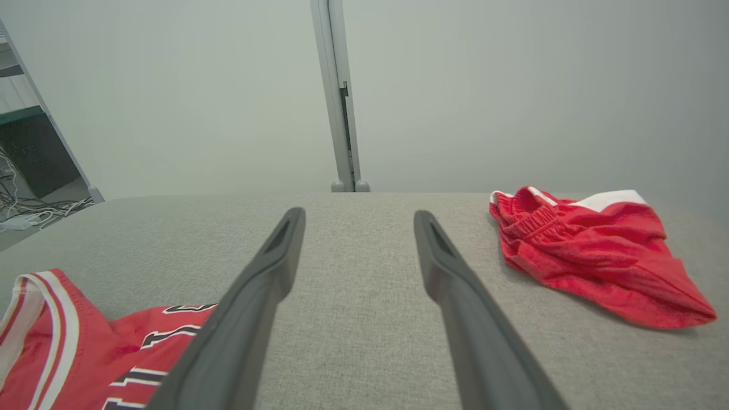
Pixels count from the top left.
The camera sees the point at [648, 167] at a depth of 599 mm.
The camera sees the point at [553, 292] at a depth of 237 mm.
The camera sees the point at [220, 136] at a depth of 800 mm.
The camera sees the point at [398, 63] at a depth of 618 mm.
